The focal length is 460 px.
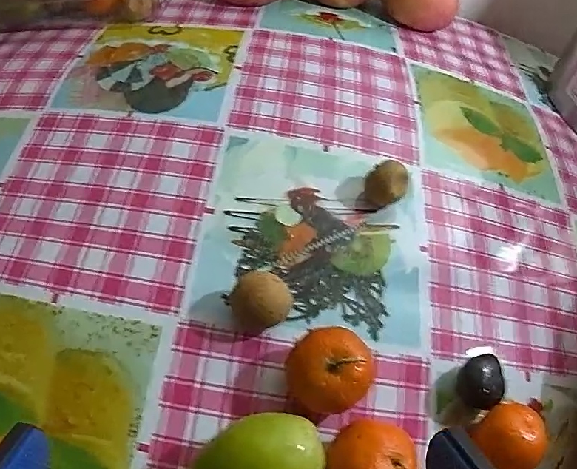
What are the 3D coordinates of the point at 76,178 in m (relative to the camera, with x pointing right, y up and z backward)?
(-0.119, 0.034, -0.237)

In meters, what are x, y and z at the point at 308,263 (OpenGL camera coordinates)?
(0.010, -0.015, -0.229)

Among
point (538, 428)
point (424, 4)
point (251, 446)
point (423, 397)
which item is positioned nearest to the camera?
point (251, 446)

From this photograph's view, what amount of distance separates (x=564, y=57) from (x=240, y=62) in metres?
0.30

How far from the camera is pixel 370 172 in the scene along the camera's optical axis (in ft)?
0.81

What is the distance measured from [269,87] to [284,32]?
3.18 inches

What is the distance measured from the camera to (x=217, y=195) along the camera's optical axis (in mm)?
243

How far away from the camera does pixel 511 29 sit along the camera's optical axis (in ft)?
1.40

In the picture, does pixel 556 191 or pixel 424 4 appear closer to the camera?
pixel 556 191

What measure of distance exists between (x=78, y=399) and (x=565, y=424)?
25.0 centimetres

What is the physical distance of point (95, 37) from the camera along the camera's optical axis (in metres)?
0.32

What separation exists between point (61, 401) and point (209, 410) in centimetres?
6.6

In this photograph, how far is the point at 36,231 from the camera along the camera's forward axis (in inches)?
8.48

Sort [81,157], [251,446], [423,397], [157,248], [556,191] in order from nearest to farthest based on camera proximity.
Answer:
[251,446] < [423,397] < [157,248] < [81,157] < [556,191]

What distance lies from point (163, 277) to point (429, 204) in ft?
0.52

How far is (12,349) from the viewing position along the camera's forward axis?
178 mm

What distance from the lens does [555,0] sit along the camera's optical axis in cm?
38.6

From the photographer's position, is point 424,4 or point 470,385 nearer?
point 470,385

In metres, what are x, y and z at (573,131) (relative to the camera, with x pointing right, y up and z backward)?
(0.265, 0.103, -0.356)

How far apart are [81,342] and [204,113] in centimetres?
15.9

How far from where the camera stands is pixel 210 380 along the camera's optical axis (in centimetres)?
18.8

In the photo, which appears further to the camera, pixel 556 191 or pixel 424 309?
pixel 556 191

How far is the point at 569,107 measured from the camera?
1.152 ft
